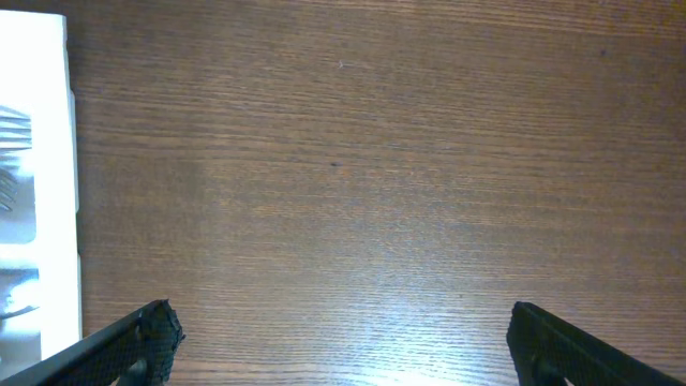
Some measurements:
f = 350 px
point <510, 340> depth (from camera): 9 cm
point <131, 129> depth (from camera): 22 cm
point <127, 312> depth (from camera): 23 cm
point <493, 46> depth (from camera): 24 cm
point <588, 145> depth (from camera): 25 cm
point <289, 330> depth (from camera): 24 cm
